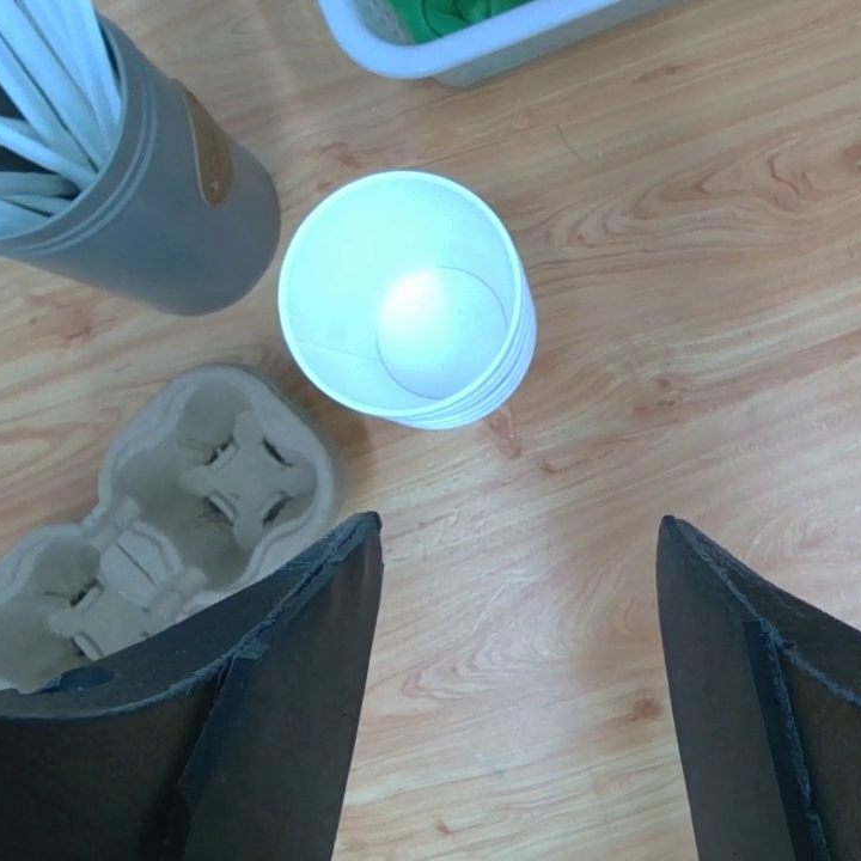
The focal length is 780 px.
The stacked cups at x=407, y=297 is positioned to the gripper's left.
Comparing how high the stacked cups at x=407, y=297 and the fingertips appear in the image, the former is higher.
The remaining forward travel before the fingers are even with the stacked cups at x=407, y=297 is 20.3 centimetres.
